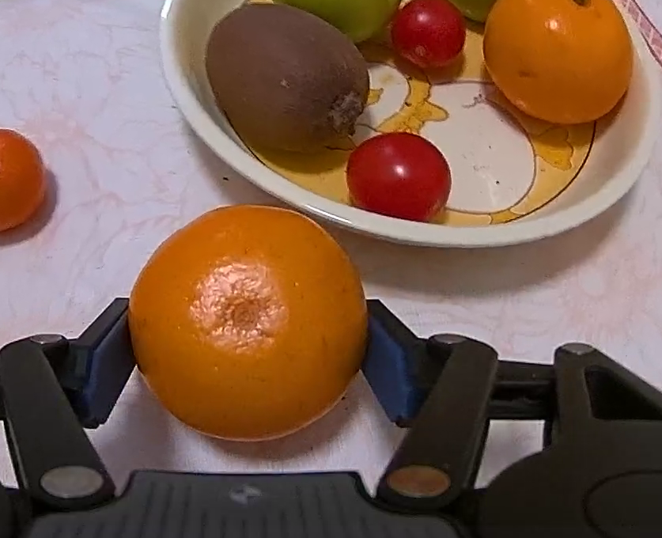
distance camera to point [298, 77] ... 7.0in
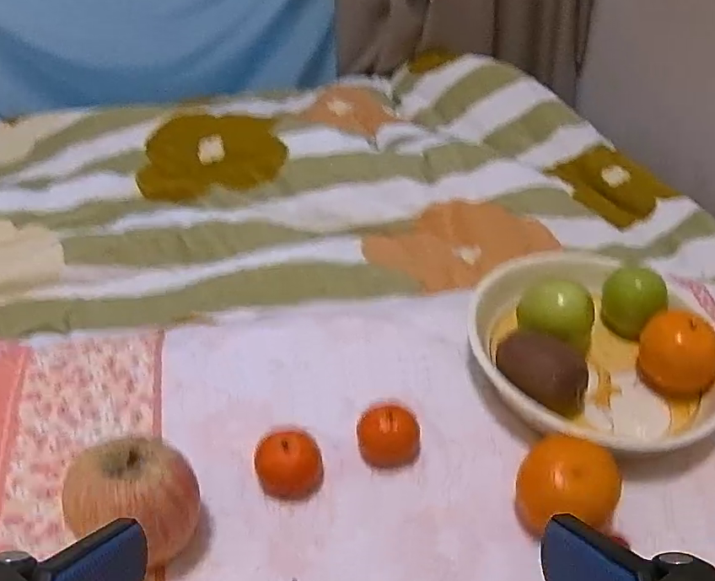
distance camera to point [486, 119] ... 46.4in
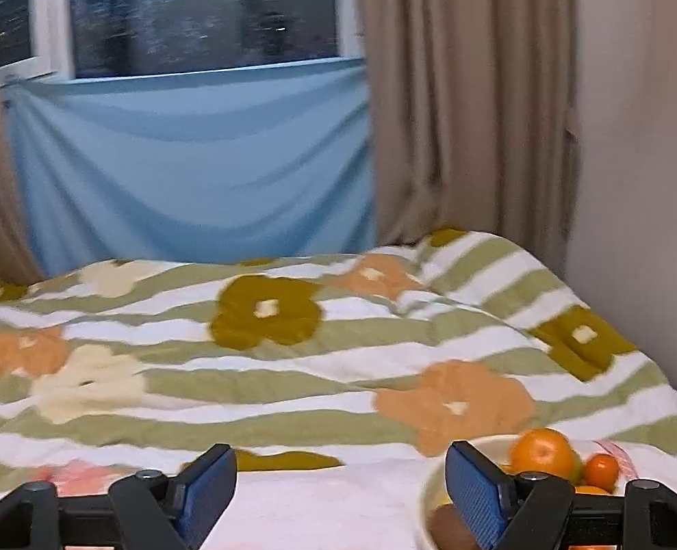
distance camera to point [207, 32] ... 55.0in
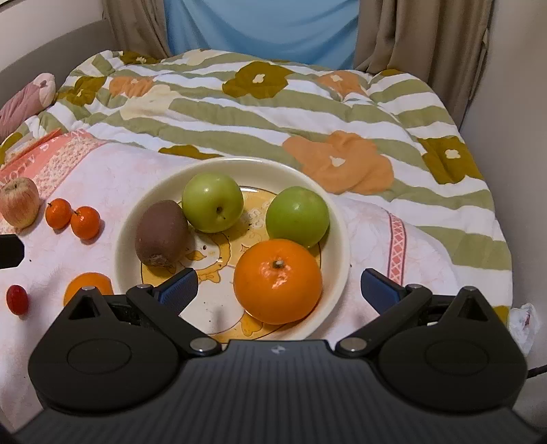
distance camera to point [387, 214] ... 10.5in
